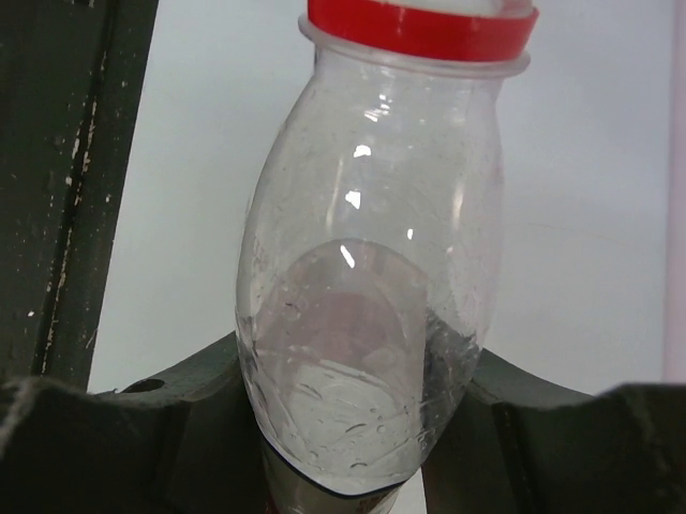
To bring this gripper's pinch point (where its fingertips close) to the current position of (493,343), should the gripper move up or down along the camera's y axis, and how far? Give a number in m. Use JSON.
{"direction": "down", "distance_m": 0.074}

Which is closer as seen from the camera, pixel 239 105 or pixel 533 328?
pixel 239 105

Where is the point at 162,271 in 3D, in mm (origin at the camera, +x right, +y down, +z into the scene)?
(-143, 9, 322)

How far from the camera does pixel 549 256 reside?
0.50 m

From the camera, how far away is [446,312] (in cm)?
43.9

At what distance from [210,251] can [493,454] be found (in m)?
0.31

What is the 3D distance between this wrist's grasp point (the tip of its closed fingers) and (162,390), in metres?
0.08

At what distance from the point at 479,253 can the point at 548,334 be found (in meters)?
0.14

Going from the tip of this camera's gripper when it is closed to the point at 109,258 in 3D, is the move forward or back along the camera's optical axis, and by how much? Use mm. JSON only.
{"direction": "forward", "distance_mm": 161}

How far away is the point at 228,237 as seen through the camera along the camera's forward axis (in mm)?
345

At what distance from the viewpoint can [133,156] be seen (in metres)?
0.32

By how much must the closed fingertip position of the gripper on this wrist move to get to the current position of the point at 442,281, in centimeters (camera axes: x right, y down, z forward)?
(9.8, 0.5, 28.2)

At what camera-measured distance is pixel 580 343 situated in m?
0.52

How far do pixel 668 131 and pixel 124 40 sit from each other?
28.55 inches

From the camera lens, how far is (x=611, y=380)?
0.54 m

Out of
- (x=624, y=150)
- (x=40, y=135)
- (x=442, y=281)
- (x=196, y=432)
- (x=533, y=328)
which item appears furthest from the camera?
(x=624, y=150)

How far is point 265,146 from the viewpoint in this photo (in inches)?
14.26

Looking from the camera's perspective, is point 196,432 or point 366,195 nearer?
point 196,432

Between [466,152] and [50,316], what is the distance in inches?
15.95

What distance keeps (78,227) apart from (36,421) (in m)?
0.32

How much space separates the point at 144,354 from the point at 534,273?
416 mm

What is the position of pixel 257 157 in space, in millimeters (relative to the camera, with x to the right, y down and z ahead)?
(-77, -87, 359)

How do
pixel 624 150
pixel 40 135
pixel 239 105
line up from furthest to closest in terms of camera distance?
pixel 624 150 > pixel 239 105 > pixel 40 135

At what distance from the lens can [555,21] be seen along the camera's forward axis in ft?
1.74

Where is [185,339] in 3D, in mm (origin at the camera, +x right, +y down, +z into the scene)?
(-127, 63, 326)

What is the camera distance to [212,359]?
3.54 inches

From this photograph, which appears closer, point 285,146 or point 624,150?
point 285,146
